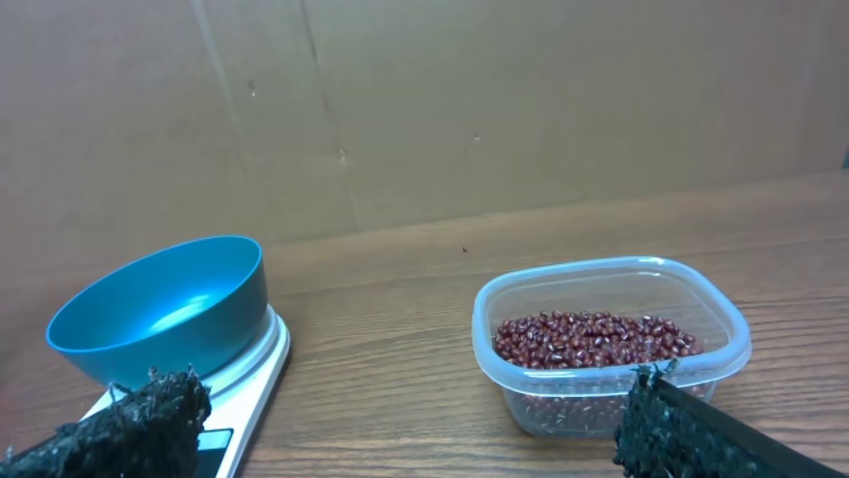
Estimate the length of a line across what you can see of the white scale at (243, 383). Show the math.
Physical size ≈ 5.5 cm
Opposite edges: (202, 377), (266, 406)
Size in pixels = √((266 − 202)² + (406 − 377)²) = 70 px
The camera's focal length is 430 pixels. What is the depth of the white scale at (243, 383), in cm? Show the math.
Distance from the camera = focal length × physical size / size in pixels = 430 × 5.5 / 70 = 33.8 cm
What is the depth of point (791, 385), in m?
0.286
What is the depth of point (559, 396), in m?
0.236
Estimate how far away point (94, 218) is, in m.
0.674
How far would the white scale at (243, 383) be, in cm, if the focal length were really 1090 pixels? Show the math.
Distance from the camera = focal length × physical size / size in pixels = 1090 × 5.5 / 70 = 85.6 cm
